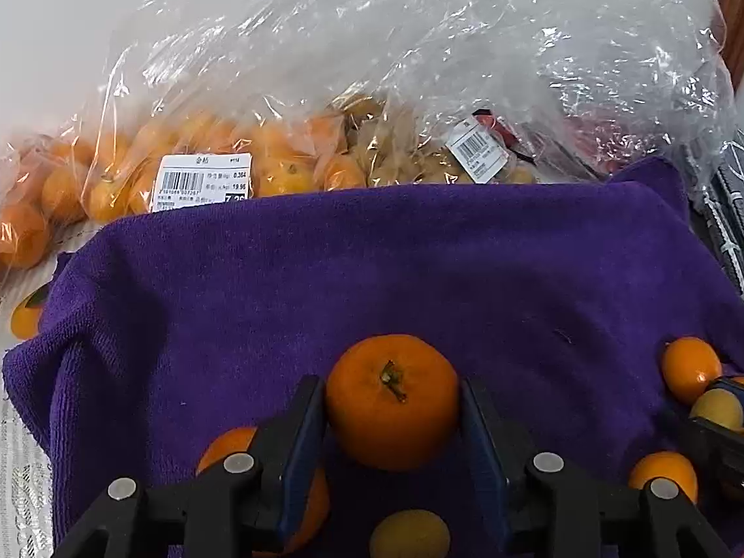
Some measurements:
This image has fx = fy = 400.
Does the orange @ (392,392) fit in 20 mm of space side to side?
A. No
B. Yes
A
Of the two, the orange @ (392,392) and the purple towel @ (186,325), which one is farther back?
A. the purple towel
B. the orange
A
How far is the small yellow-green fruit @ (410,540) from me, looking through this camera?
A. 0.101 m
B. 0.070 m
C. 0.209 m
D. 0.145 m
A
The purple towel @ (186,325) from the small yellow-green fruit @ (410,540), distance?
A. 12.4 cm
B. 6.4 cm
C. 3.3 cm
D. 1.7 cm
A
